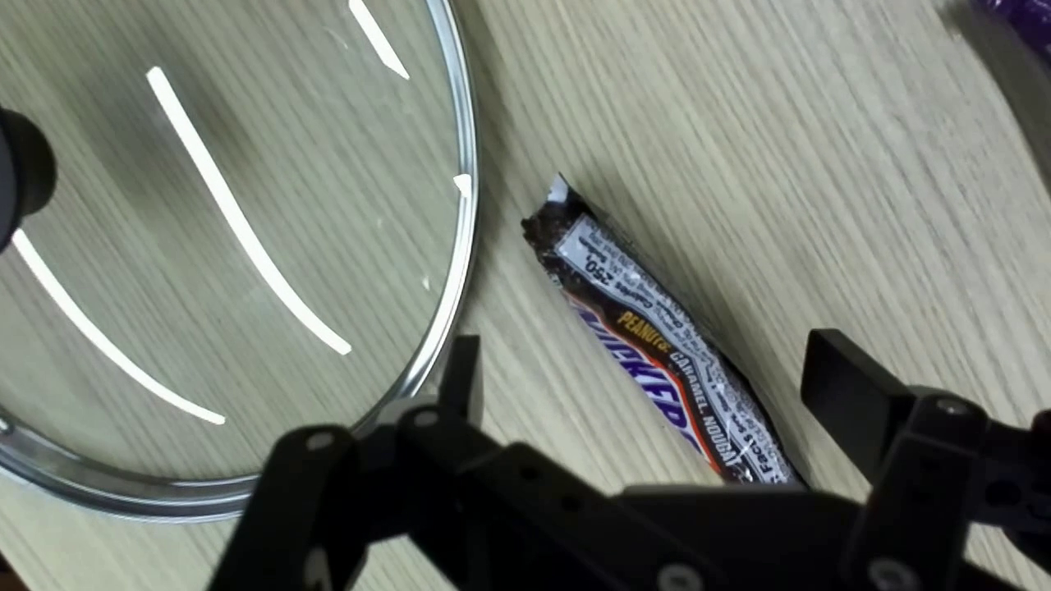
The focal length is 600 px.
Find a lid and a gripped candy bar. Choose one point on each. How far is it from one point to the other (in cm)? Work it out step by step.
Lid: pixel (235, 261), depth ≈ 22.2 cm
Gripped candy bar: pixel (636, 318), depth ≈ 17.6 cm
Difference in the image plane ≈ 14.1 cm
Depth difference = 22.2 - 17.6 = 4.6 cm
Total distance = sqrt(difference in the image plane^2 + depth difference^2) = sqrt(14.1^2 + 4.6^2) = 14.8 cm
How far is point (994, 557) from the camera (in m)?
0.198
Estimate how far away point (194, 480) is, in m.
0.244
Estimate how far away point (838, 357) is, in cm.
14.1
